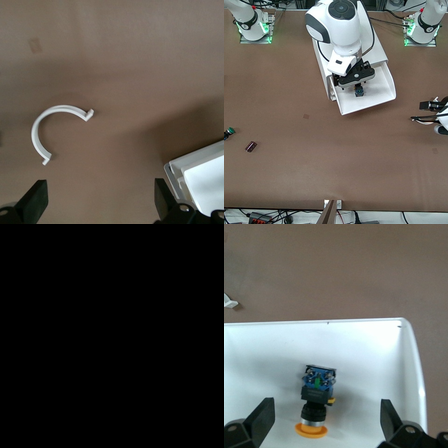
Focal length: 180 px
**How far left or right of the fingertips is the button located at (315,400)?**
Left by 18 mm.

**I need the approach-axis distance from the fingertips to the button located at (315,400).
A) 40 mm
B) 24 mm
C) 65 mm**
A

